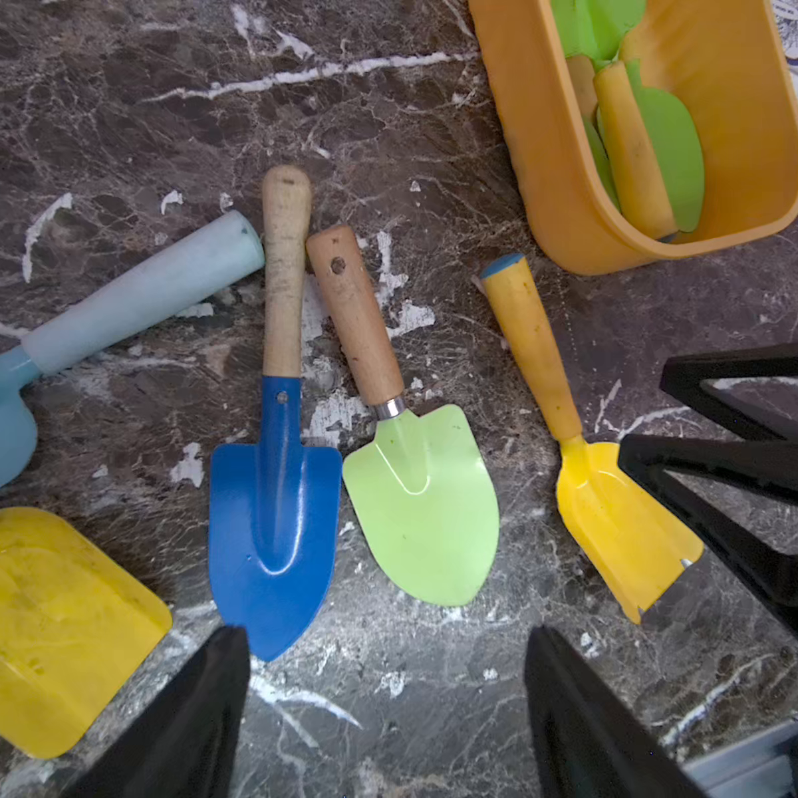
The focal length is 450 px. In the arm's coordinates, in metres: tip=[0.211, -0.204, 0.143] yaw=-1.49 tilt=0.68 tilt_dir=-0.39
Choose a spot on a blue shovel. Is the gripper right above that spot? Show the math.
Blue shovel: pixel (274, 483)
Spot straight below the gripper: (294, 543)
Error right in the image ~ -0.011 m
Error up in the image ~ 0.027 m
Image right, in the arm's axes = (cos(yaw), sin(yaw)) = (cos(-1.49), sin(-1.49)) = (0.081, -0.997)
Image up, in the arm's axes = (-sin(yaw), cos(yaw)) = (0.997, 0.081)
Move = error right * image right + error up * image up = -0.011 * (0.081, -0.997) + 0.027 * (0.997, 0.081) = (0.026, 0.013) m
Target = tip + move = (0.211, -0.204) + (0.026, 0.013) = (0.237, -0.191) m
Length of the move = sqrt(0.026**2 + 0.013**2) = 0.029 m
Lined up (within 0.02 m)? 0.029 >= 0.02, so no
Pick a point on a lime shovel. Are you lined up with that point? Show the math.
Lime shovel: pixel (420, 489)
Spot straight below the gripper: (294, 543)
Error right in the image ~ 0.065 m
Error up in the image ~ 0.022 m
Image right, in the arm's axes = (cos(yaw), sin(yaw)) = (cos(-1.49), sin(-1.49)) = (0.081, -0.997)
Image up, in the arm's axes = (-sin(yaw), cos(yaw)) = (0.997, 0.081)
Move = error right * image right + error up * image up = 0.065 * (0.081, -0.997) + 0.022 * (0.997, 0.081) = (0.027, -0.063) m
Target = tip + move = (0.211, -0.204) + (0.027, -0.063) = (0.238, -0.267) m
Length of the move = sqrt(0.027**2 + (-0.063)**2) = 0.069 m
Lined up (within 0.02 m)? 0.069 >= 0.02, so no
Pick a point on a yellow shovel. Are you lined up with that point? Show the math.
Yellow shovel: pixel (637, 544)
Spot straight below the gripper: (294, 543)
Error right in the image ~ 0.195 m
Error up in the image ~ -0.010 m
Image right, in the arm's axes = (cos(yaw), sin(yaw)) = (cos(-1.49), sin(-1.49)) = (0.081, -0.997)
Image up, in the arm's axes = (-sin(yaw), cos(yaw)) = (0.997, 0.081)
Move = error right * image right + error up * image up = 0.195 * (0.081, -0.997) + (-0.010) * (0.997, 0.081) = (0.006, -0.195) m
Target = tip + move = (0.211, -0.204) + (0.006, -0.195) = (0.217, -0.399) m
Length of the move = sqrt(0.006**2 + (-0.195)**2) = 0.195 m
Lined up (within 0.02 m)? 0.195 >= 0.02, so no
